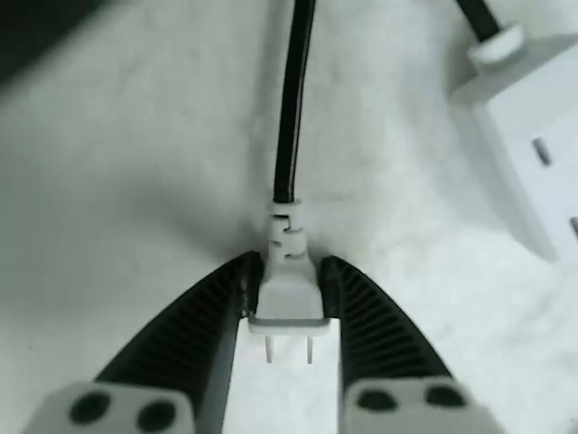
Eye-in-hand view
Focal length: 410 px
Question: Which of the white two-prong plug near <287, 293> and the spot at <247, 353> is at the front, depth-wise? Reply in plain English.
Answer: The white two-prong plug near <287, 293> is closer to the camera.

Question: Camera distance of the white outlet socket near <528, 154>? Reply in plain English.
Answer: About 99mm.

Question: How far back from the lens is the table near <136, 181>? Reply in plain English.
Answer: 120mm or so.

Question: Give me the depth of the spot at <412, 174>. Reply in plain English.
Answer: Roughly 120mm from the viewpoint.

